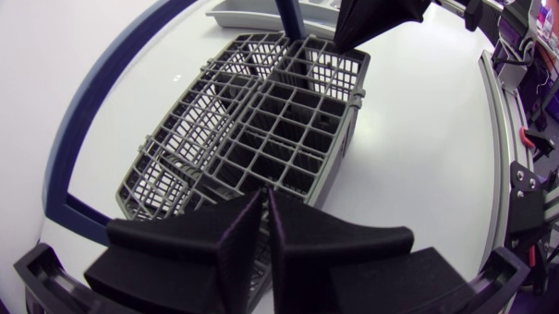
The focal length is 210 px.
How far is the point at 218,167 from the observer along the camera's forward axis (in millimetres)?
136

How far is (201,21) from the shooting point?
1.673 feet

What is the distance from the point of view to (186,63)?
1.346ft

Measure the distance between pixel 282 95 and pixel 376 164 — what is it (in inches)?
5.71

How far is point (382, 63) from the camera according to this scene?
305mm

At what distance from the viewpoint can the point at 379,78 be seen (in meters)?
0.292

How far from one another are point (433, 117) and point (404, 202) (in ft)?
0.463

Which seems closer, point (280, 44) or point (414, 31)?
point (280, 44)

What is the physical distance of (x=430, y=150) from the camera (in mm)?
228

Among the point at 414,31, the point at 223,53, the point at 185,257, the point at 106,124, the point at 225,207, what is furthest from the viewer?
the point at 106,124

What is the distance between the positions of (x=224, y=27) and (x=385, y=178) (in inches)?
19.80

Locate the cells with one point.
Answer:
(281, 136)

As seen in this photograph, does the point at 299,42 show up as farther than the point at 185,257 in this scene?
Yes

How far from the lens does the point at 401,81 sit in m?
0.281

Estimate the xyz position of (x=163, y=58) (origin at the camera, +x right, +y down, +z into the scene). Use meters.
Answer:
(-0.312, -0.258, 0.452)

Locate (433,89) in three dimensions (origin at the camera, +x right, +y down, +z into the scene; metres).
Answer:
(0.257, -0.105, 0.264)

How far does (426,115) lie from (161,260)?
332mm

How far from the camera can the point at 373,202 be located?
219 mm
